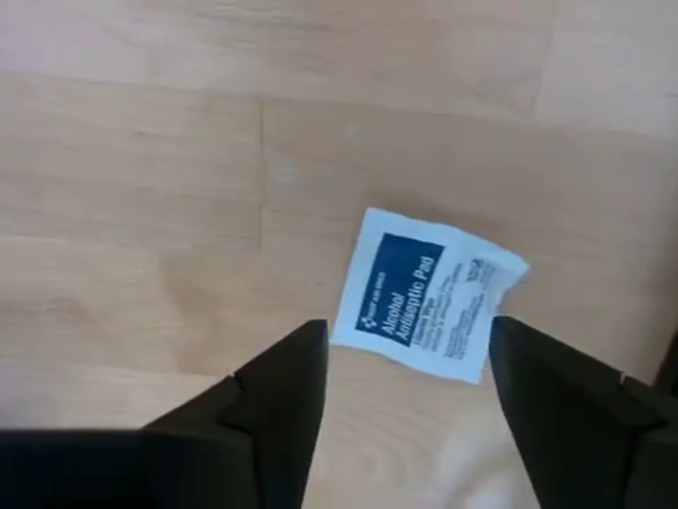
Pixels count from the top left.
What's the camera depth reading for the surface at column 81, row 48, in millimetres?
122 millimeters

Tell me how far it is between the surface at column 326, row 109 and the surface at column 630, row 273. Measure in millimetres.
104 millimeters

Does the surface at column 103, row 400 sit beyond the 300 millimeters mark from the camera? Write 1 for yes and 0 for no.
0

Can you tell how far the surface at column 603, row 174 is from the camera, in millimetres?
124 millimeters

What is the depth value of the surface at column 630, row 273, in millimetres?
136 millimeters

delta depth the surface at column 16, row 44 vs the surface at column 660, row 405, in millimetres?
62 millimeters

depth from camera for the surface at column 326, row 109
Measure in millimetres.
124 millimeters

